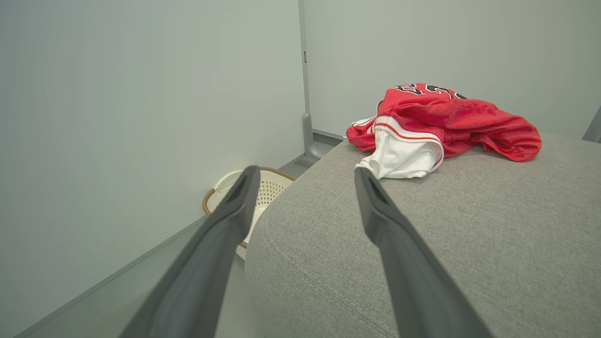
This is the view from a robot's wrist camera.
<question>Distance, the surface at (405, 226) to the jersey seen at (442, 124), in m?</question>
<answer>approximately 0.299 metres</answer>
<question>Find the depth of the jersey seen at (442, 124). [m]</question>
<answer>approximately 0.316 metres</answer>
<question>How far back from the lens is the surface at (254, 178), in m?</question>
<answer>approximately 0.096 metres</answer>
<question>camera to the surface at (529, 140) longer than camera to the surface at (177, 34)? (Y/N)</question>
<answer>N</answer>
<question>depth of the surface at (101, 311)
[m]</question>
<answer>approximately 0.484 metres</answer>
